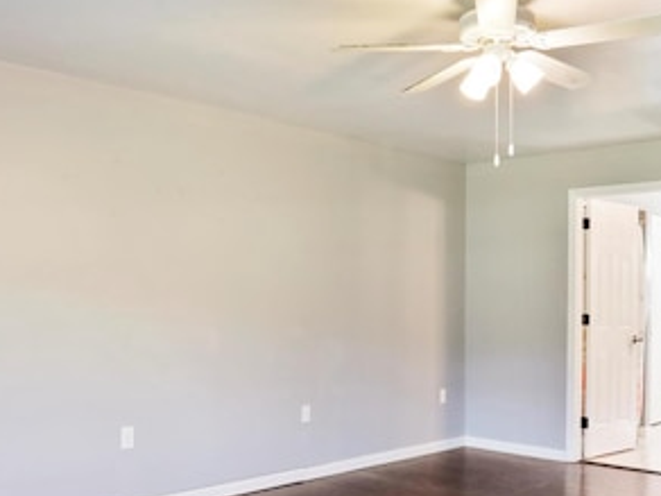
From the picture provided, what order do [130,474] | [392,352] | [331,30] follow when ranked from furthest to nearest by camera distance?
1. [392,352]
2. [130,474]
3. [331,30]

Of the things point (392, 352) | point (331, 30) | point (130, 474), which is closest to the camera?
point (331, 30)

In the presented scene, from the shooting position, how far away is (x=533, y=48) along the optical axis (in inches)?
126

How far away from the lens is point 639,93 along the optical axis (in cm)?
458

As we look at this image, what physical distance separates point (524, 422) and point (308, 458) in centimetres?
204

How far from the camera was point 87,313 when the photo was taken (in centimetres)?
416

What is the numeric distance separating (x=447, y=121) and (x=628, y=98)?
1084 millimetres

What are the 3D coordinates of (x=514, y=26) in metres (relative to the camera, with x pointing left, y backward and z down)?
(-0.68, -3.05, -0.82)

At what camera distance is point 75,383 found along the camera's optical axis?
4.09m

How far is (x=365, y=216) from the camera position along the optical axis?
5.93 meters

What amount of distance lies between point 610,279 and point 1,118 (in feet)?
16.1

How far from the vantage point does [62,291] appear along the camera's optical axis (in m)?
4.07

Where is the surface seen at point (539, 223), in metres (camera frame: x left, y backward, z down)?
(-1.69, -6.50, -0.19)

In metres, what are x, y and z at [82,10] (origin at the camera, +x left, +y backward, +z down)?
(1.02, -3.20, -0.96)

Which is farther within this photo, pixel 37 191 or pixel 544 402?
pixel 544 402

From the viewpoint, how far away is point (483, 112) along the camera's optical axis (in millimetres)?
4960

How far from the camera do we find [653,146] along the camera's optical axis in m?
5.95

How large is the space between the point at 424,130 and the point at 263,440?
2.38 meters

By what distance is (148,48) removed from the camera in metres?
3.70

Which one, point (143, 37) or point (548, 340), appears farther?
point (548, 340)

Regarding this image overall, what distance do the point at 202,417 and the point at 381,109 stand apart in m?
2.20

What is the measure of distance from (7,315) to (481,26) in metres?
2.62

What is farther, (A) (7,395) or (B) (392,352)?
(B) (392,352)
